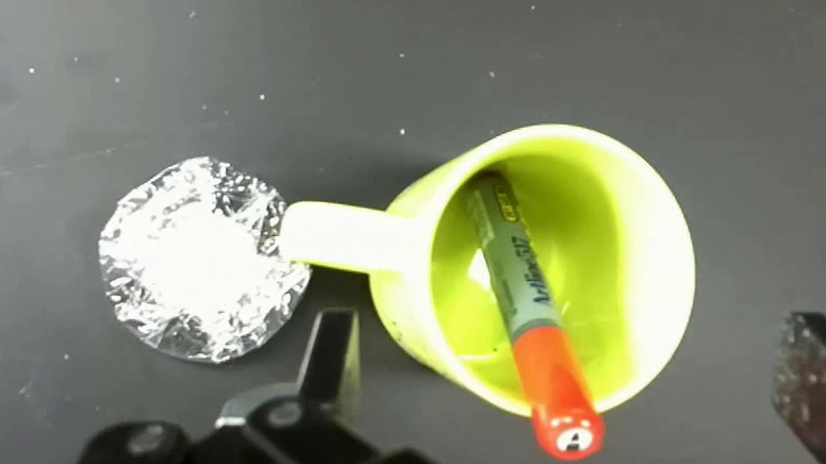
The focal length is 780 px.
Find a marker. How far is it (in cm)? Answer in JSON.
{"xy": [565, 418], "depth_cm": 20.0}
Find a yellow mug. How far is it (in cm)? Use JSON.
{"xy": [598, 205], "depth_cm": 25.9}
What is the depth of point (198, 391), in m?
0.295
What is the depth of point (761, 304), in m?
0.354
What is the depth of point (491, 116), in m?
0.324
